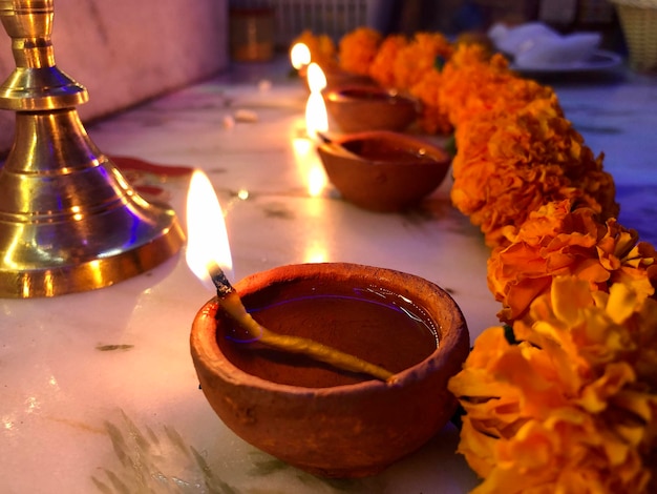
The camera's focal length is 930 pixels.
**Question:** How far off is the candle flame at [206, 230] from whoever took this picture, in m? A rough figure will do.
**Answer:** Approximately 0.27 m.

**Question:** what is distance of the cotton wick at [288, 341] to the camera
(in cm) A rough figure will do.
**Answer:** It's 24 cm away.

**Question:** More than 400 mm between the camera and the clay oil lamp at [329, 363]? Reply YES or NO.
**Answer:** NO

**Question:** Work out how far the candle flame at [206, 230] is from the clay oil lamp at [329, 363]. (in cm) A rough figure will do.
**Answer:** roughly 6 cm

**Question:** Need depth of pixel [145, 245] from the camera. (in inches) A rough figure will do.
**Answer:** 13 in.

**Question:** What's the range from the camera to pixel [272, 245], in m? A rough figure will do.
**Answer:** Close to 0.35 m.

